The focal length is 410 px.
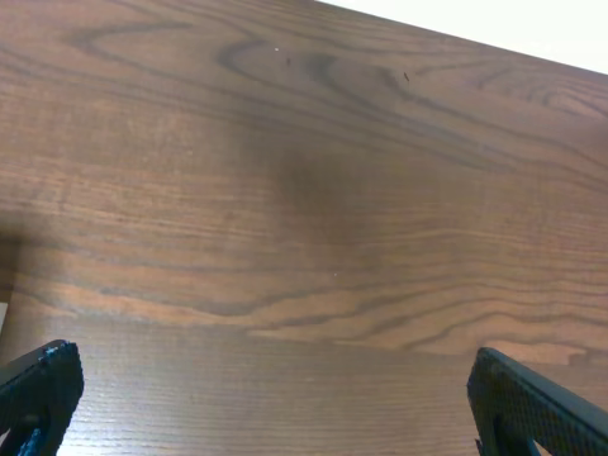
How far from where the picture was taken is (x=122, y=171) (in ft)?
1.14

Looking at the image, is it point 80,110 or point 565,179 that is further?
point 565,179

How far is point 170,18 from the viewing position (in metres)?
0.39

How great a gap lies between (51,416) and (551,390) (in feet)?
0.32

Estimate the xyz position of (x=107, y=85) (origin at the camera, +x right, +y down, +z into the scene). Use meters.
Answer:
(-0.180, -0.130, 0.360)

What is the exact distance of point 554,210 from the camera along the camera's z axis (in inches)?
18.53

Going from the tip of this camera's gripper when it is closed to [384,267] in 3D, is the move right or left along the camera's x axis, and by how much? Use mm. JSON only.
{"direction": "right", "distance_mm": 84}

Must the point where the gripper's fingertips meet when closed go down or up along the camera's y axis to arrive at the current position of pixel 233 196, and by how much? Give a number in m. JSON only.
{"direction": "up", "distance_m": 0.063}

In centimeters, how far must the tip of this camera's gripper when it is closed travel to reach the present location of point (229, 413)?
27.0

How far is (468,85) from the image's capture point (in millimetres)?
476

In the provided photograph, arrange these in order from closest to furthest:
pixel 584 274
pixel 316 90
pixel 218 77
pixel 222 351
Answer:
pixel 222 351
pixel 218 77
pixel 316 90
pixel 584 274

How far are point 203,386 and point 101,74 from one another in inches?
11.51

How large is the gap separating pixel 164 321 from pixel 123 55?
0.25m

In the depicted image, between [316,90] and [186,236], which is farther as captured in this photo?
[316,90]

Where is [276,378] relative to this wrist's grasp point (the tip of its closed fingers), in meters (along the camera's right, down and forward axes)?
(-0.016, 0.093, 0.254)

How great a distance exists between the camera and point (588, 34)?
48.0 centimetres

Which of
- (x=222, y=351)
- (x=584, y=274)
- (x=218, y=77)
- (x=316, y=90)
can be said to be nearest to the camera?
(x=222, y=351)

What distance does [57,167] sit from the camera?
33.3 cm

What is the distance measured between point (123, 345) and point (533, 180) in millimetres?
450

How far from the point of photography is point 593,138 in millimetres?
511

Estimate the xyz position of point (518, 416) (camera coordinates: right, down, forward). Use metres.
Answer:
(0.040, 0.036, 0.081)

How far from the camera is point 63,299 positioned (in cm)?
31.4

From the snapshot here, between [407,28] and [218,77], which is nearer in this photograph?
[218,77]

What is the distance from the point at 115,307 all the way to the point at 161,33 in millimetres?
261

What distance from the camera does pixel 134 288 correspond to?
1.088 ft

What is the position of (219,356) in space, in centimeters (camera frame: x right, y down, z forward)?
(-7.1, 10.8, 33.9)

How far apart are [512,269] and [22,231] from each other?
46.1 cm
